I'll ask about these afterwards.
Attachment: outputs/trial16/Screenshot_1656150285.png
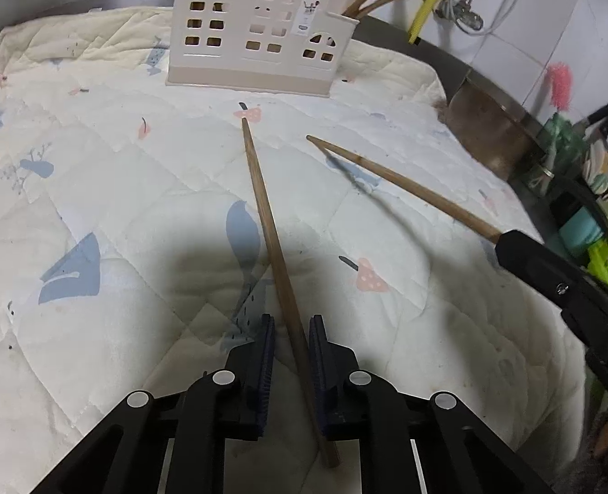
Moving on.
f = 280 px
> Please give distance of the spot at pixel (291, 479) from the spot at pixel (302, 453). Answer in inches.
0.5
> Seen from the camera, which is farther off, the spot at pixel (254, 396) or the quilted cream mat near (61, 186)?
quilted cream mat near (61, 186)
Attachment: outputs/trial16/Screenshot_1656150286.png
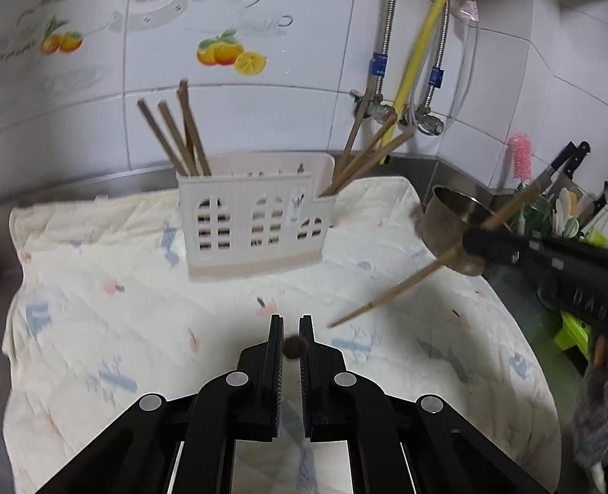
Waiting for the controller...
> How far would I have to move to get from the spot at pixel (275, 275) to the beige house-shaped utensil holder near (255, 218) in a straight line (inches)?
3.6
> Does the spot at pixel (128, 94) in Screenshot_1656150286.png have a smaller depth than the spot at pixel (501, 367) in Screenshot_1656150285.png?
no
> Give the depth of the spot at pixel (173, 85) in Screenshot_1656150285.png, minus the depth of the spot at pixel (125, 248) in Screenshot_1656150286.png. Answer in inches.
-4.3
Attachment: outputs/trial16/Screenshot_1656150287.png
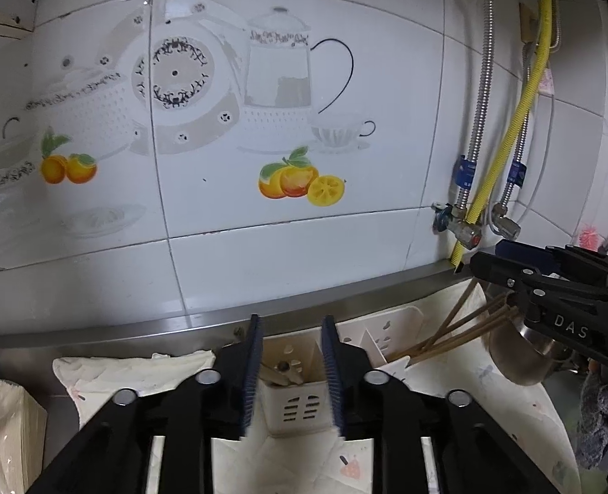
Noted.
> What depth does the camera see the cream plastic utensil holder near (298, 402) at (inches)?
9.7
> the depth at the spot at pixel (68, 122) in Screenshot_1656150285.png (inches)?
6.5
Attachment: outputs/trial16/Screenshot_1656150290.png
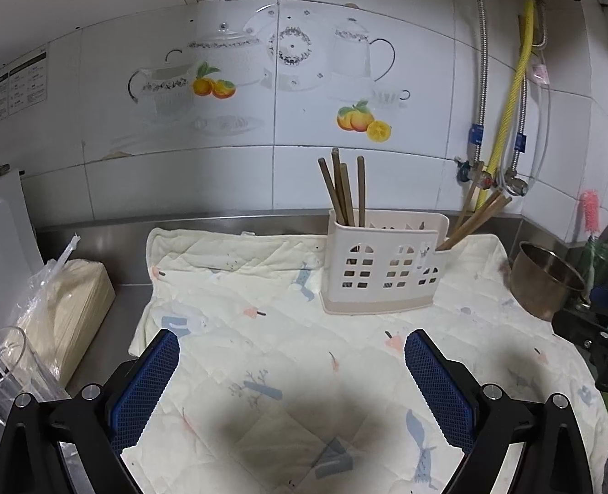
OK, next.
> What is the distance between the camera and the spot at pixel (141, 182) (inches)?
15.6
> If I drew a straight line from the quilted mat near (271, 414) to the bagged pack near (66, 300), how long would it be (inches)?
12.9
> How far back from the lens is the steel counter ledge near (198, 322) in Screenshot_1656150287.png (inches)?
12.4
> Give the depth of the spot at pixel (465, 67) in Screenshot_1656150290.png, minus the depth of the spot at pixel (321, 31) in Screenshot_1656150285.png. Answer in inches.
6.7
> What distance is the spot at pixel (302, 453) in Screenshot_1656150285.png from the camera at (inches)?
3.7
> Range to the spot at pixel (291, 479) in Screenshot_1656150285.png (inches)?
3.4
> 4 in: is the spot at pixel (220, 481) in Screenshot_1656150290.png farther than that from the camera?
yes
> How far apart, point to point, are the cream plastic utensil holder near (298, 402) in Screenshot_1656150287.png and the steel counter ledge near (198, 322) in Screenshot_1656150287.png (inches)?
6.0
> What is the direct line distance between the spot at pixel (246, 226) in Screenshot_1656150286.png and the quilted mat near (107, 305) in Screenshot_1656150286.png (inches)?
7.9
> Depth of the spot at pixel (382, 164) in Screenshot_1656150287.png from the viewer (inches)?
12.6
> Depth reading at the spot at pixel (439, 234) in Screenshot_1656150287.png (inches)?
17.0
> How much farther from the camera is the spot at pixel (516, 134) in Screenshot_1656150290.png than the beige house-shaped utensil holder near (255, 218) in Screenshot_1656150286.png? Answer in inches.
5.4
